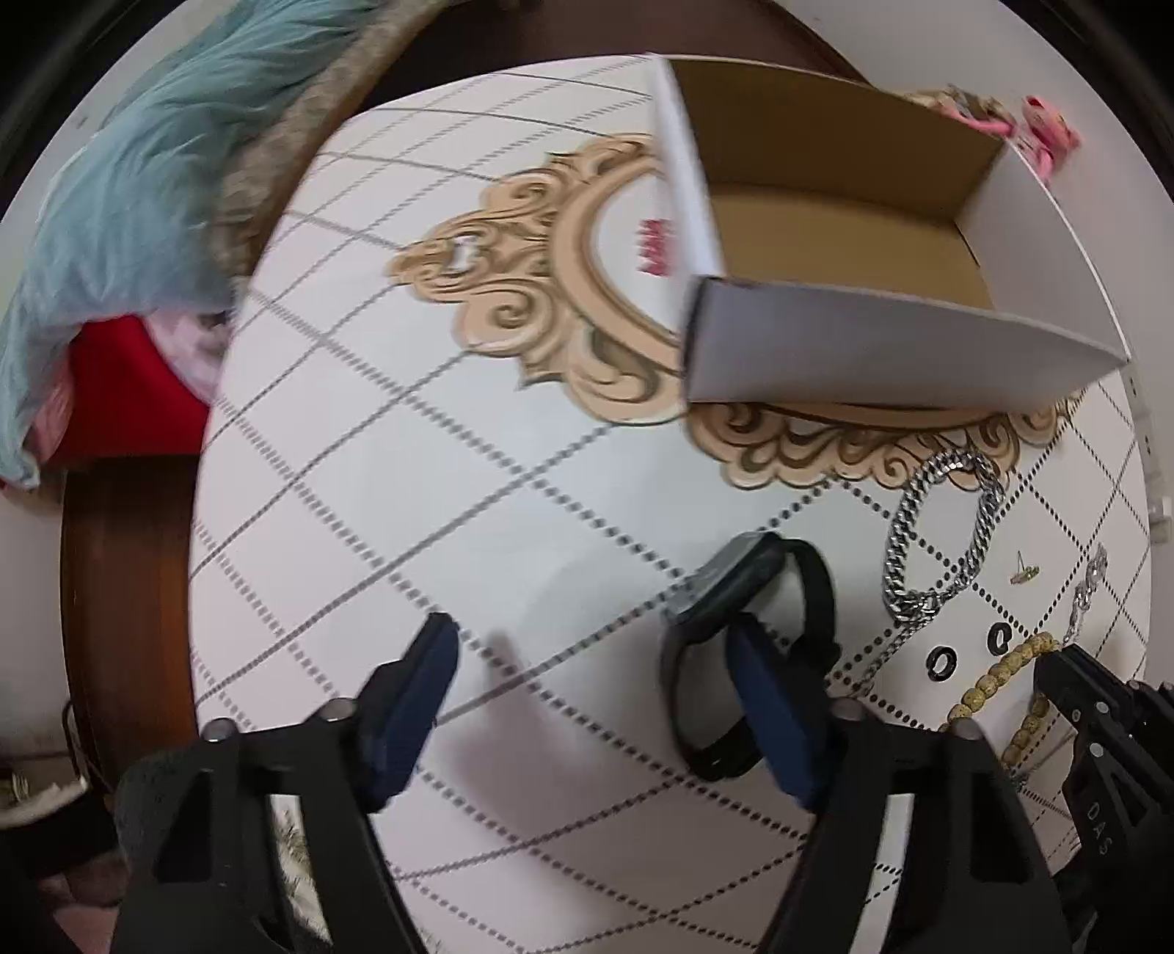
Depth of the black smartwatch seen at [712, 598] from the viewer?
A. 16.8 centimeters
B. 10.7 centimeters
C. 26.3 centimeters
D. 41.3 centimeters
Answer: B
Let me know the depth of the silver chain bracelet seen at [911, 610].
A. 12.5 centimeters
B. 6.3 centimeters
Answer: A
